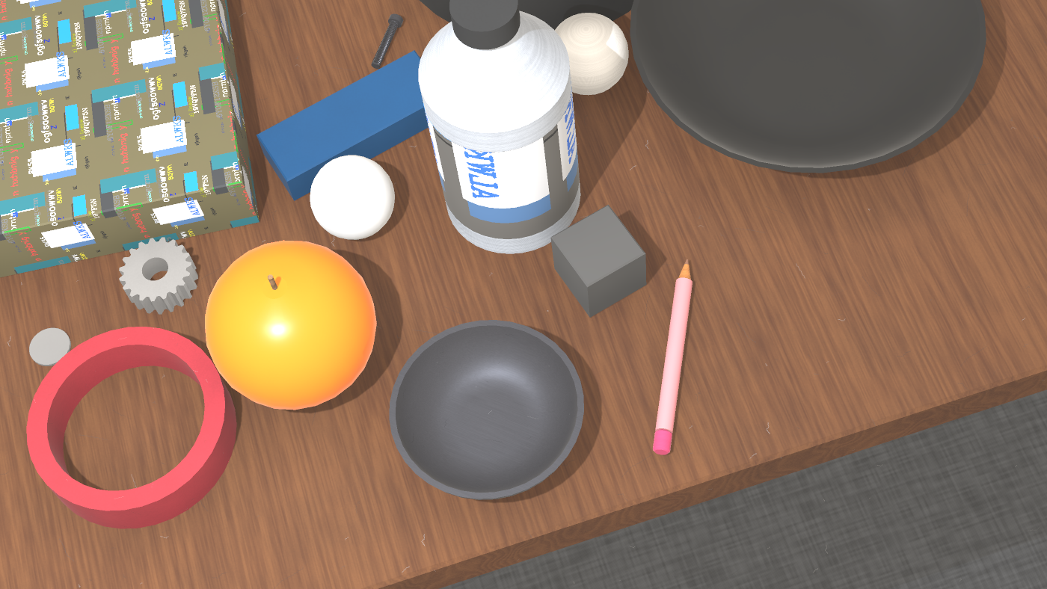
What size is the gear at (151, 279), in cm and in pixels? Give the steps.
Actual span ≈ 3.7 cm
Edges: (126, 294), (190, 257)
Span in pixels = sqrt((190 - 126)^2 + (294 - 257)^2) = 74 px
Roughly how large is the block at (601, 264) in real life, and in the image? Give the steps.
Actual span ≈ 4.4 cm
Edges: (577, 222), (621, 298)
Span in pixels = sqrt((621 - 577)^2 + (298 - 222)^2) = 88 px
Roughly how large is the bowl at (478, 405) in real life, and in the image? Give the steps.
Actual span ≈ 8.9 cm
Edges: (403, 367), (570, 451)
Span in pixels = sqrt((570 - 403)^2 + (451 - 367)^2) = 187 px
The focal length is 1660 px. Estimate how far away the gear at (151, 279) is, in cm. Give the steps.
Distance from the camera = focal length * actual span / span in pixels = 1660 * 3.7 / 74 = 83.0 cm
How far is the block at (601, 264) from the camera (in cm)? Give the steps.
Distance from the camera = focal length * actual span / span in pixels = 1660 * 4.4 / 88 = 83.0 cm
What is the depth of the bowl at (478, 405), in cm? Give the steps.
Distance from the camera = focal length * actual span / span in pixels = 1660 * 8.9 / 187 = 79.0 cm
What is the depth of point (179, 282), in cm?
83.4
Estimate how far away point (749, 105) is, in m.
0.870
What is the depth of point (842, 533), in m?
1.738
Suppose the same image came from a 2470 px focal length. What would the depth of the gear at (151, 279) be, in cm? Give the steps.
Distance from the camera = focal length * actual span / span in pixels = 2470 * 3.7 / 74 = 123.5 cm
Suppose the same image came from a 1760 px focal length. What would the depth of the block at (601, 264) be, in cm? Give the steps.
Distance from the camera = focal length * actual span / span in pixels = 1760 * 4.4 / 88 = 88.0 cm
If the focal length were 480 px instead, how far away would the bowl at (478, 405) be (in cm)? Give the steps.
Distance from the camera = focal length * actual span / span in pixels = 480 * 8.9 / 187 = 22.8 cm
